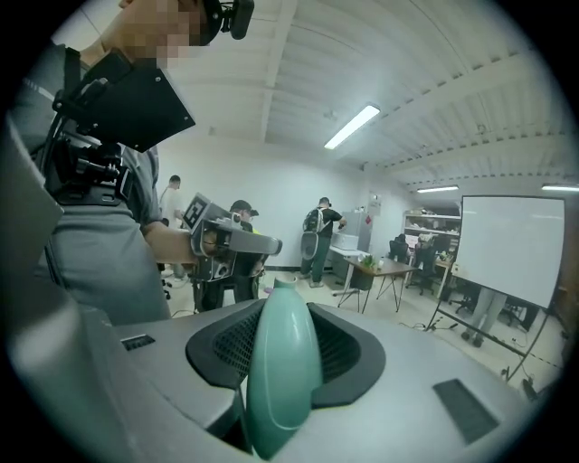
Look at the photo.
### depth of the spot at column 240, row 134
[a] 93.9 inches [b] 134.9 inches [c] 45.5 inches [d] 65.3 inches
b

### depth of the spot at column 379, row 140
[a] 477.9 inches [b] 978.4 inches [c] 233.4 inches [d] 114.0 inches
d

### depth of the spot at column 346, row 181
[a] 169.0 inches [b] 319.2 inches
a

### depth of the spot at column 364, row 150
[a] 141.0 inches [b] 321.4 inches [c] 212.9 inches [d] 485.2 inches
a

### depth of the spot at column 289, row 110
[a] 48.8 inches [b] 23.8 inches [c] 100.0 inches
c

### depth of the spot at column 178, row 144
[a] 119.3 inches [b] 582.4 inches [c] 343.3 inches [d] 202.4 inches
a

